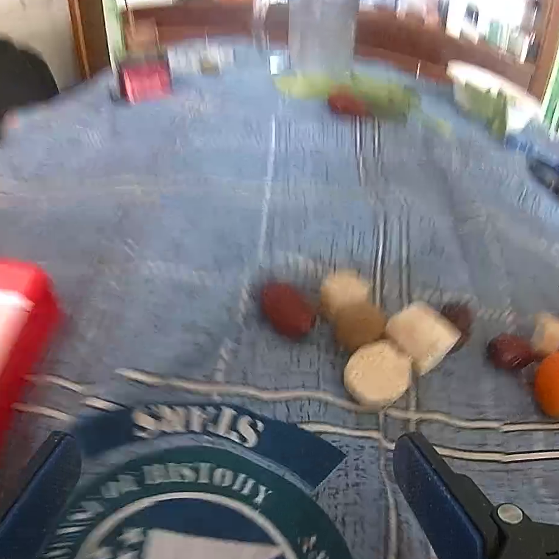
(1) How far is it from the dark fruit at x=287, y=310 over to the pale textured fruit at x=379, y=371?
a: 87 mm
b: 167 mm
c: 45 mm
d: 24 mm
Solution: c
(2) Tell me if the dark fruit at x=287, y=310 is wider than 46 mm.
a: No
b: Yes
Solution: a
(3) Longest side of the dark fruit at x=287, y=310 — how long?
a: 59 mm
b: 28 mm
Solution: b
